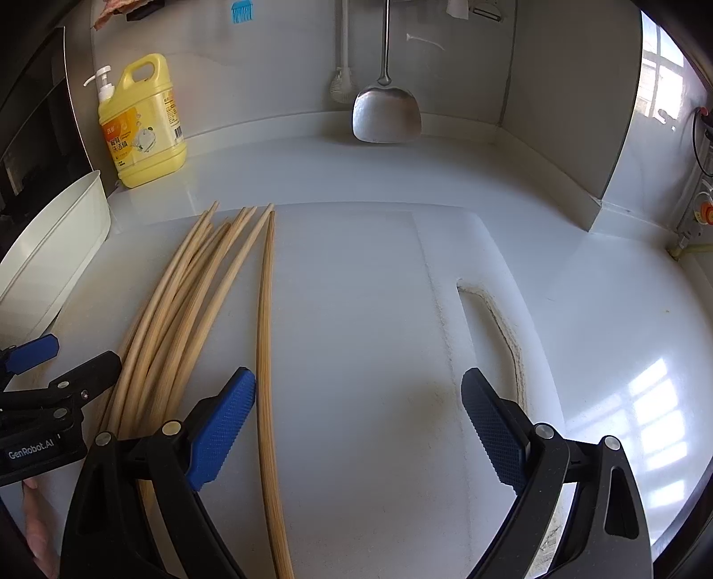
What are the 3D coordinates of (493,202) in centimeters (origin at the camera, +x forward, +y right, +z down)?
(24.4, 13.8, -10.5)

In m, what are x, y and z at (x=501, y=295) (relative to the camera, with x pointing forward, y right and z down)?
(0.154, 0.088, -0.005)

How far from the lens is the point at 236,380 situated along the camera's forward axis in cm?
9.7

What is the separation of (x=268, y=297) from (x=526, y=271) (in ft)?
0.60

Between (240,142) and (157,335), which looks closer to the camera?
(157,335)

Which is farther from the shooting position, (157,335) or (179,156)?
(179,156)

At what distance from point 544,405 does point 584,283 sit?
0.463 feet

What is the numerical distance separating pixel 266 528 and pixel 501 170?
42.3cm

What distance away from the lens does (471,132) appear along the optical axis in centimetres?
37.5

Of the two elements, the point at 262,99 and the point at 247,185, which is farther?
the point at 262,99

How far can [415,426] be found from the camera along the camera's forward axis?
0.351ft

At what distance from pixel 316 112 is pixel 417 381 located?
1.368 feet

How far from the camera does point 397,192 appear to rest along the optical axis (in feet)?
0.80

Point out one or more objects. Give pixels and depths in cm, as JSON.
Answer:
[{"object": "bare board", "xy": [379, 311], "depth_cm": 14.4}]

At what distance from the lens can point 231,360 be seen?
12.4 cm

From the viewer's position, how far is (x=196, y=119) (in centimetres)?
32.6

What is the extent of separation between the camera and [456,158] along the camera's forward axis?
1.032 ft

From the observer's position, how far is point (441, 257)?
0.17m
